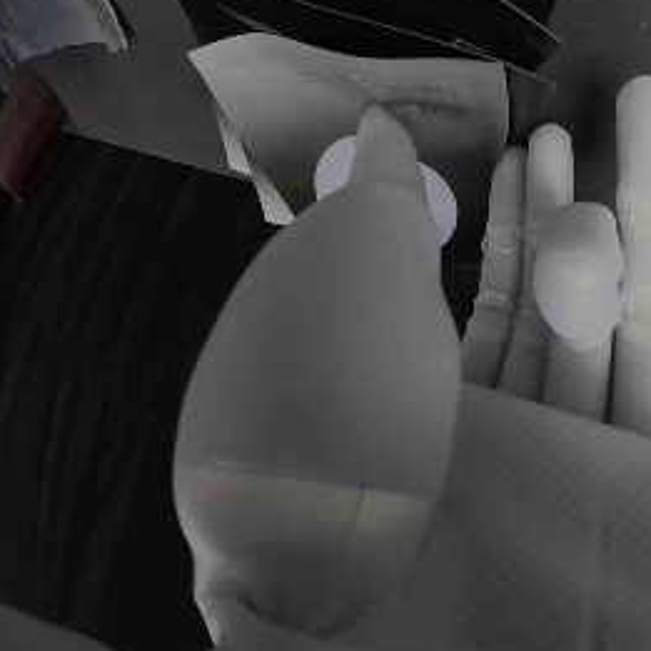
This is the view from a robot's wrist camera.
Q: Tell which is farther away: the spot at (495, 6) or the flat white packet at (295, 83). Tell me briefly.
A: the flat white packet at (295, 83)
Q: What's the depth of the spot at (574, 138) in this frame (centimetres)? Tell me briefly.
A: 9.4 centimetres or so.
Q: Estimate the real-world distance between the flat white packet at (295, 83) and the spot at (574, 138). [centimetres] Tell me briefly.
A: Estimated: 11.1 centimetres.
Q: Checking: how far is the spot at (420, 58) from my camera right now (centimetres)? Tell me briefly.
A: 8.8 centimetres, roughly.
